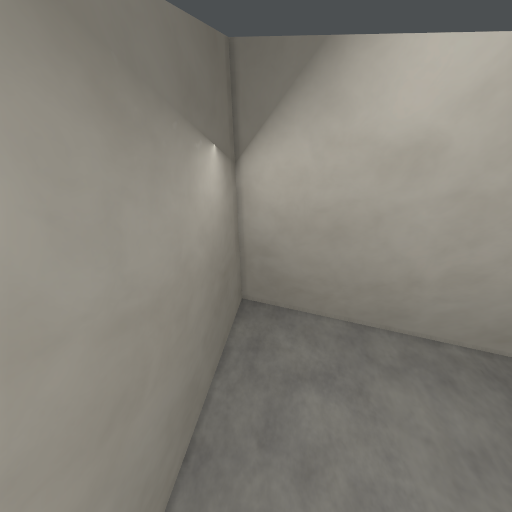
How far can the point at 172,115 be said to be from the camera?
1.685ft

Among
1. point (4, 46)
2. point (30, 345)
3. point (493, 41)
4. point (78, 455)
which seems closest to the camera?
point (4, 46)

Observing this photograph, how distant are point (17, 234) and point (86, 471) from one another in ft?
1.863

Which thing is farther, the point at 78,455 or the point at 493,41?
the point at 493,41

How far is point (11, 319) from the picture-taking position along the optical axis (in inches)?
10.72

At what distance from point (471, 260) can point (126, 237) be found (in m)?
1.651

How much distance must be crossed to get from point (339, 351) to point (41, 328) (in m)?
1.695

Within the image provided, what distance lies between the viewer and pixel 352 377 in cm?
136.9

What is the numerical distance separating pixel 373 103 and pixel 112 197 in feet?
3.215

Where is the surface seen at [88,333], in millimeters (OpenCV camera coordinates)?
(-345, 160, 389)

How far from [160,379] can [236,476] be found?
84.0 centimetres

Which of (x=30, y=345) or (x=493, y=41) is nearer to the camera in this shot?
(x=30, y=345)

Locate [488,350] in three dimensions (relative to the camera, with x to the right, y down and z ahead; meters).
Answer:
(1.859, 0.756, 1.509)

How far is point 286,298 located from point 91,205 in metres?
1.542

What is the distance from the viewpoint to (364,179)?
0.937 metres

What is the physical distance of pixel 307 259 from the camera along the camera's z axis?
4.431ft

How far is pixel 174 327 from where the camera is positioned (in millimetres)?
715

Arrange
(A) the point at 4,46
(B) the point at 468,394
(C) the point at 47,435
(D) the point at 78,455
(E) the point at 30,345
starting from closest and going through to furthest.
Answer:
1. (A) the point at 4,46
2. (E) the point at 30,345
3. (C) the point at 47,435
4. (D) the point at 78,455
5. (B) the point at 468,394

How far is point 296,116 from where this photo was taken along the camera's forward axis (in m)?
0.840

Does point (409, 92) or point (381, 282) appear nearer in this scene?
point (409, 92)

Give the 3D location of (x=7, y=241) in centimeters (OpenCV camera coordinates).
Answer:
(-33.6, -2.0, 25.5)

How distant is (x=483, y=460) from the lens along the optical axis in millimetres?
1072

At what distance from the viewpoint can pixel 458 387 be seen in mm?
1335
